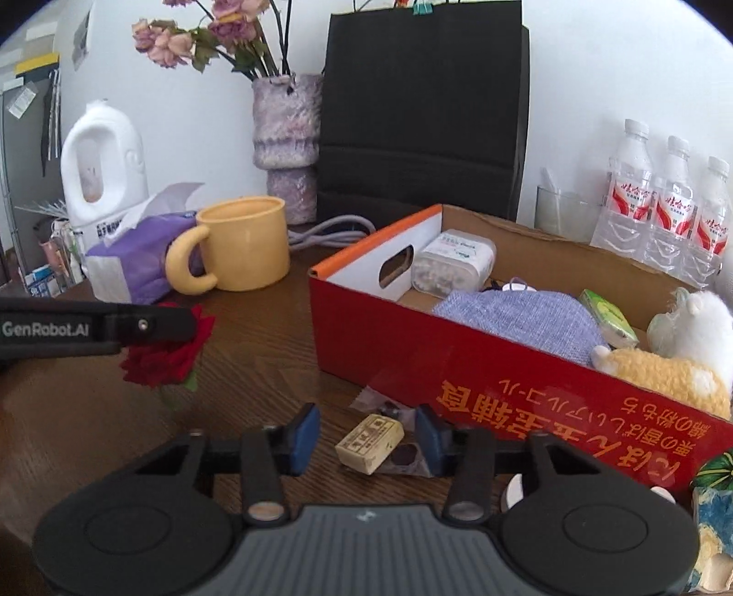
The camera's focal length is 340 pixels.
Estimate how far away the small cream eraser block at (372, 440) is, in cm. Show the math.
True size: about 3.5 cm
Opposite edges: (347, 466), (394, 419)
Apparent size = sqrt((394 - 347)^2 + (466 - 419)^2) = 66 px
Depth = focal length * true size / apparent size = 340 * 3.5 / 66 = 18.0 cm
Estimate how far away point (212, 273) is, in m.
0.316
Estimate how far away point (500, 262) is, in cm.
34.7
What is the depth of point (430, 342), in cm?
16.9
